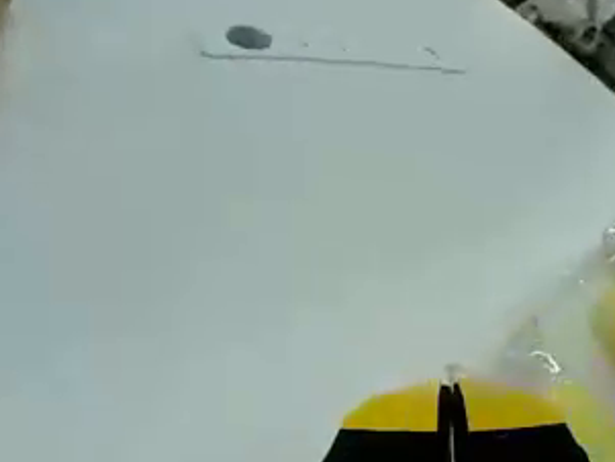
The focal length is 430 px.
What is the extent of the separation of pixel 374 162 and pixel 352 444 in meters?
0.220

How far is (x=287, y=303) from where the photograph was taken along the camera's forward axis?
0.194 metres

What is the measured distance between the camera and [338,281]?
0.686ft

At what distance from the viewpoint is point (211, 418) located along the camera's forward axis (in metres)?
0.151

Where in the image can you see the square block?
[593,432]

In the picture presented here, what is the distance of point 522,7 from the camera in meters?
2.972

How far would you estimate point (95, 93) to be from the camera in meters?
0.246

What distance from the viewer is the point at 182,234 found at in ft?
0.667

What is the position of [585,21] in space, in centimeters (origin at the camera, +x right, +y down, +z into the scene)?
(226.3, -179.5, 279.4)

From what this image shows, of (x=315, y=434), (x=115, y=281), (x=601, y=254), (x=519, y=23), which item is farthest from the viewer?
(x=519, y=23)

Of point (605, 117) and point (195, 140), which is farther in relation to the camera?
point (605, 117)

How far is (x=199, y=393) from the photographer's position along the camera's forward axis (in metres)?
0.157

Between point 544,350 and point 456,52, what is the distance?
392mm

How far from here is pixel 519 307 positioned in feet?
0.741

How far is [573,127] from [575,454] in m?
0.490

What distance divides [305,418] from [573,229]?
257 mm

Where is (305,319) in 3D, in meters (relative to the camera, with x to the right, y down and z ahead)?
(-0.002, 0.039, 0.191)

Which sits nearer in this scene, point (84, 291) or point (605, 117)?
point (84, 291)
